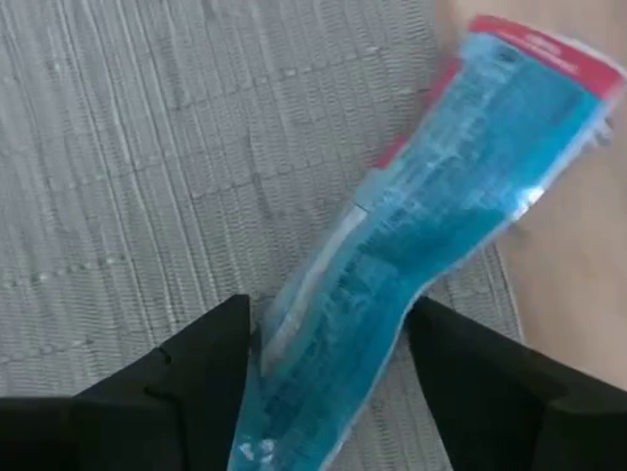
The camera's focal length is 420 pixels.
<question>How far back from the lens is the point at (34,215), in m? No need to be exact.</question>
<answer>Approx. 0.11 meters</answer>
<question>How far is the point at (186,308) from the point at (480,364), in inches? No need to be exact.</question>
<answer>Approx. 3 inches</answer>
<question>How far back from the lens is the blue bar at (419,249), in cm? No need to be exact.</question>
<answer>Approx. 10 centimeters</answer>
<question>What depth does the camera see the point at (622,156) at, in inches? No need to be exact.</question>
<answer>Approx. 4 inches</answer>
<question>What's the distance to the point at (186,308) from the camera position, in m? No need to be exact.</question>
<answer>Approx. 0.11 meters</answer>
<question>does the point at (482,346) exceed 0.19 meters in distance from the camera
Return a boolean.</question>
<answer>False</answer>
